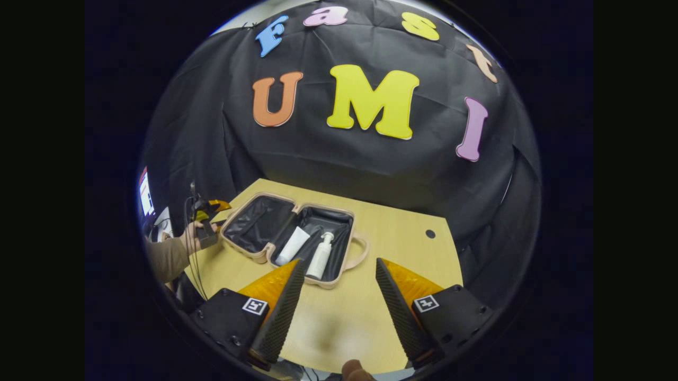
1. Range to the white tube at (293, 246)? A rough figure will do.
Approximately 55 centimeters.
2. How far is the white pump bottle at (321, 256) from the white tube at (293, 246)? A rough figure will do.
Approximately 11 centimeters.
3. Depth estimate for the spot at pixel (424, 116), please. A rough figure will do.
Approximately 54 centimeters.
